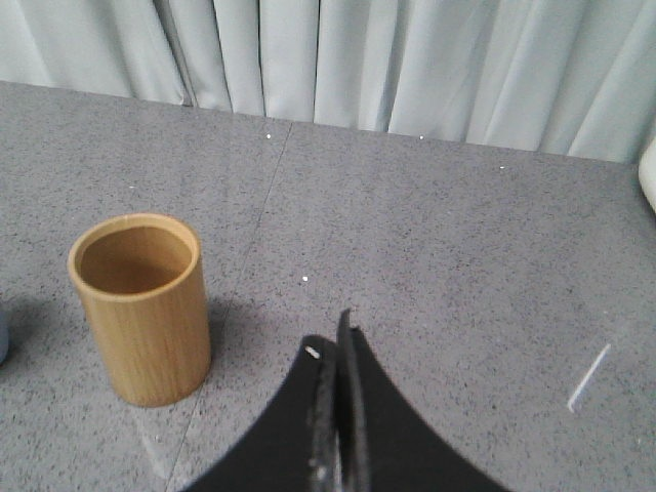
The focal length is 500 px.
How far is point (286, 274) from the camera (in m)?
0.51
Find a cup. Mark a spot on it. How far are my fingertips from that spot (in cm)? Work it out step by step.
Where the fingertips would meet: at (337, 372), depth ≈ 11.7 cm
Cup: at (135, 269), depth ≈ 38.0 cm
Ahead = object depth - fingertip depth = 38.0 - 11.7 = 26.3 cm
Right of the fingertips ≈ -14.4 cm
Down from the fingertips ≈ -0.6 cm
Distance = √(ahead² + right² + down²) = √(26.3² + (-14.4)² + (-0.6)²) = 30.0 cm
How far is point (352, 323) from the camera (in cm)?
46.8
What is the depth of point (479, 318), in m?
0.49
